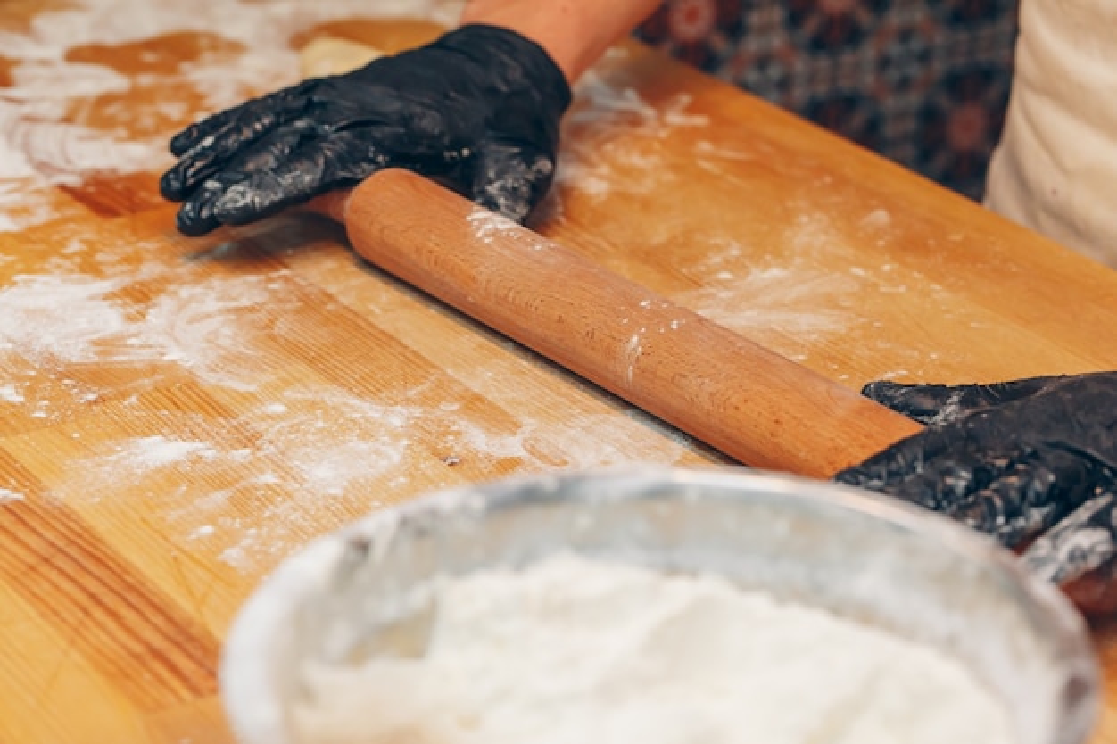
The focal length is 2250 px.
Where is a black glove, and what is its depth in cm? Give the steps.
Position in the image: (384, 125)
Opposite edges: (163, 175), (570, 93)
Apparent span = sqrt((570 - 163)^2 + (175 - 93)^2) = 415 px
Real span ≈ 20.6 cm
Distance from the camera = focal length * real span / apparent span = 2250 * 20.6 / 415 = 111.7 cm
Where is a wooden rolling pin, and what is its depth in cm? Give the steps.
Position in the image: (612, 330)
Opposite edges: (329, 197), (869, 454)
Apparent span = sqrt((869 - 329)^2 + (454 - 197)^2) = 598 px
Real span ≈ 25.3 cm
Distance from the camera = focal length * real span / apparent span = 2250 * 25.3 / 598 = 95.2 cm
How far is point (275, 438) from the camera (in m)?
0.924
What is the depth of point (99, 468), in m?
0.905
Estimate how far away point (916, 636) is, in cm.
69.1
